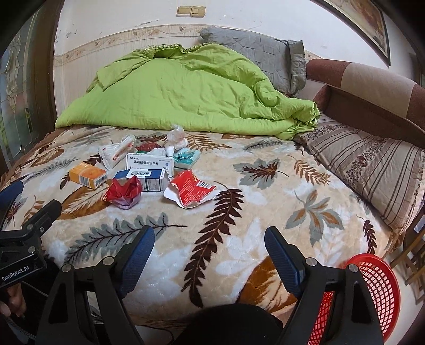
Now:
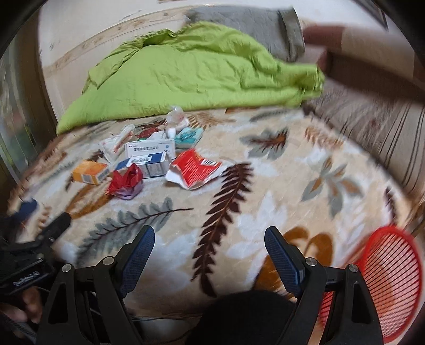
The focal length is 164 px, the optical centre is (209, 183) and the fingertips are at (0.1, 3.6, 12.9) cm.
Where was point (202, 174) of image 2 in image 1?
[197, 195]
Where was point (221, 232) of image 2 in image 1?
[212, 249]
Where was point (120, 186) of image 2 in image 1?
[119, 195]
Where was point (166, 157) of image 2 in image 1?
[165, 175]
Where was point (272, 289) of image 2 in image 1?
[255, 303]
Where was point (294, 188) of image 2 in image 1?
[280, 216]
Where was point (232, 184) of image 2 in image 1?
[224, 207]
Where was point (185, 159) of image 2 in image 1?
[183, 179]
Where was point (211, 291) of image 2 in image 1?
[200, 302]
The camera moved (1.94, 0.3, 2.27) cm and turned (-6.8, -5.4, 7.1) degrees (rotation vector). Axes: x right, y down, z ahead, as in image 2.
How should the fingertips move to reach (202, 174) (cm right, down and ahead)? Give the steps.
Same point in image 1: (197, 195)
Lens distortion: small
Without the rotation = (197, 195) rotated by (6.8, 5.4, -7.1) degrees = (213, 176)
Parallax in x = 213 - 202 = 11 px
Pixels from centre = 213 - 209 = 4 px
Depth = (focal length · move right - pixels from centre · move ahead) / parallax = (164 · 1.94 - 4 · 2.27) / 11 = (318.16 - 9.08) / 11 = 309.08 / 11 = 28.1 cm
Right of the camera = (x - centre x) · depth / focal length = (202 - 209) · 28.1 / 164 = -1.2 cm
Down from the camera = (y - centre y) · depth / focal length = (174 - 183) · 28.1 / 164 = -1.5 cm
From the fingertips = (right, down, depth) - fingertips = (-1.2, -1.5, 28.1) - (0.1, 3.6, 12.9) = (-1.3, -5.1, 15.2) cm
Would closing now pinch that exact spot? no
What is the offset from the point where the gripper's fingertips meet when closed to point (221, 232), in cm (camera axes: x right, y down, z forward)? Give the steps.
Same point in image 1: (212, 249)
Lens distortion: small
Without the rotation = (212, 249) rotated by (6.8, 5.4, -7.1) degrees = (234, 226)
Parallax in x = 234 - 221 = 13 px
Pixels from centre = 234 - 209 = 25 px
Depth = (focal length · move right - pixels from centre · move ahead) / parallax = (164 · 1.94 - 25 · 2.27) / 13 = (318.16 - 56.75) / 13 = 261.41 / 13 = 20.1 cm
Right of the camera ≈ 1.5 cm
Down from the camera ≈ 6.2 cm
From the fingertips = (right, down, depth) - fingertips = (1.5, 6.2, 20.1) - (0.1, 3.6, 12.9) = (1.4, 2.6, 7.2) cm
Would closing now pinch that exact spot? no
